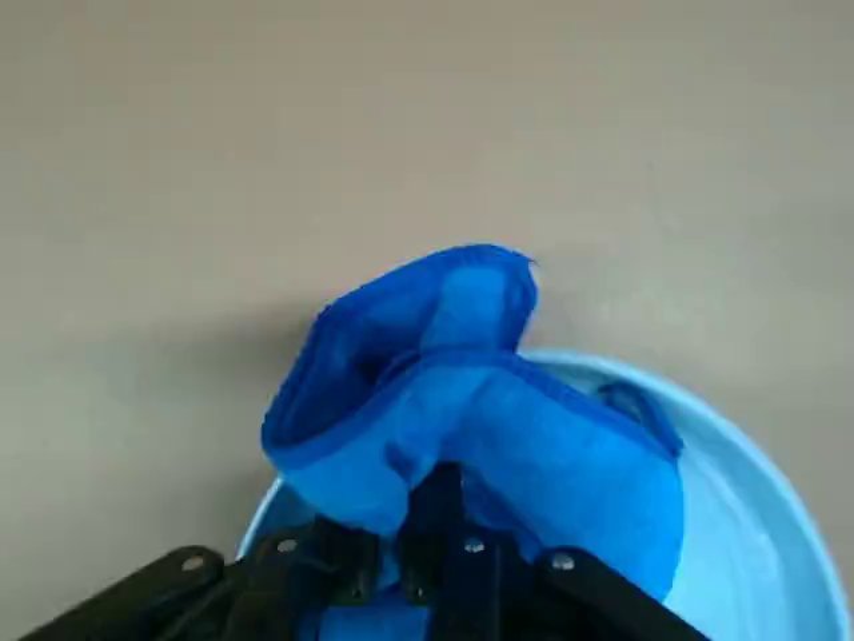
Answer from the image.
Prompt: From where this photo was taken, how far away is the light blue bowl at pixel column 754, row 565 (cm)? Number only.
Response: 17.0

